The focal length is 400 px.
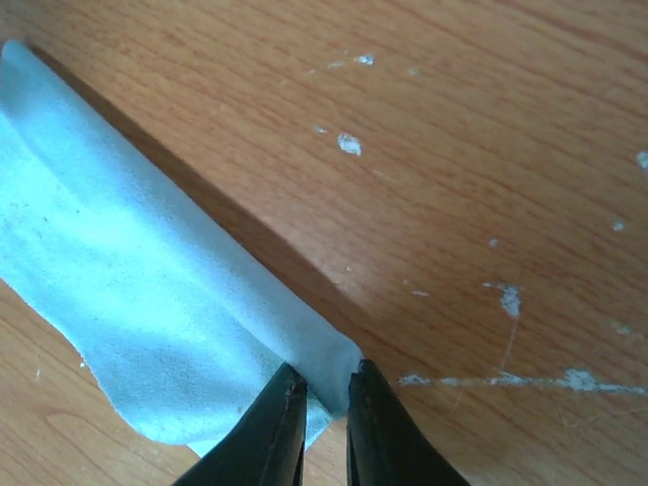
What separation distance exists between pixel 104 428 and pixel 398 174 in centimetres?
12.4

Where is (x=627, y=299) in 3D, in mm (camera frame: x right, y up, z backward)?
(59, -11, -76)

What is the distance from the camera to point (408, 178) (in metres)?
0.086

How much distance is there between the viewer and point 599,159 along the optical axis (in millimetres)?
75

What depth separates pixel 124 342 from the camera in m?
0.115

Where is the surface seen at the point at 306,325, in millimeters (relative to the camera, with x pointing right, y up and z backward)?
(-4, -20, -95)

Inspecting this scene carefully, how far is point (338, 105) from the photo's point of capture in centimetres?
8.9

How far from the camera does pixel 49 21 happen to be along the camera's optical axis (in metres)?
0.112

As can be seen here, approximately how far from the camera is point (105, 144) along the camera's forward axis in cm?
10.5

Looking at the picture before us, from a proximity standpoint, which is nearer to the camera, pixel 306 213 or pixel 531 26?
pixel 531 26

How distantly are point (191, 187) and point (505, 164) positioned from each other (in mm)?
76

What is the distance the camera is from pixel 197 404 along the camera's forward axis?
0.348 feet

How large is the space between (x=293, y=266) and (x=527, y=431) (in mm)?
64

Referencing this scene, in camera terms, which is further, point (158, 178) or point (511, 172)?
point (158, 178)

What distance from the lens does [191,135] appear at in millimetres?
102

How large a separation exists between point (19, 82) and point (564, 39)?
0.136 metres

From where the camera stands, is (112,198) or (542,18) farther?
(112,198)
